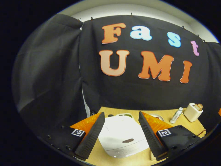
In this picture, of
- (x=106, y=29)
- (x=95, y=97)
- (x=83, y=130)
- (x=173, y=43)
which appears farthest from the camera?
(x=95, y=97)

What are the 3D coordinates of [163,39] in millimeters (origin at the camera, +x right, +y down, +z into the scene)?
(520, -514, 483)

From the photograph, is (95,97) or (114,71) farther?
(95,97)

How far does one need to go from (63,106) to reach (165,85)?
3.735 feet

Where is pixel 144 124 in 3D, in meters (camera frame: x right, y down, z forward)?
(0.056, 0.084, 0.099)

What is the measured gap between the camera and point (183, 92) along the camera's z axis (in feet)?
1.819

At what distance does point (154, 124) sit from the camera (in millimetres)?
81

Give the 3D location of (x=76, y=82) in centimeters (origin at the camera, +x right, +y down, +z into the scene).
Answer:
(-44.0, -1.6, 88.0)

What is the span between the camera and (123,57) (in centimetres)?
69.3

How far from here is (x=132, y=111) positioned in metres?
0.703

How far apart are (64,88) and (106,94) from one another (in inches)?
19.78

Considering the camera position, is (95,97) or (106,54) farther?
(95,97)

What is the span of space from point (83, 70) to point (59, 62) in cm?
35.8

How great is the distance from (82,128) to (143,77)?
28.48 inches

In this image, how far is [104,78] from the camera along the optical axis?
2.745 ft

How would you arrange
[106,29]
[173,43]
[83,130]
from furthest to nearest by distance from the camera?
[106,29]
[173,43]
[83,130]

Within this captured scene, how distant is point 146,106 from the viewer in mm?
771

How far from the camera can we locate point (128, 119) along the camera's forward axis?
412 mm

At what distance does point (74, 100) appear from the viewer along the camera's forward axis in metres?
0.843

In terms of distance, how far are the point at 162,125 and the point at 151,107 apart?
84.4 centimetres

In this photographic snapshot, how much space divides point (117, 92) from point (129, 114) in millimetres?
308

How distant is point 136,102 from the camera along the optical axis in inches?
31.43

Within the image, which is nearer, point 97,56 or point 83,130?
point 83,130
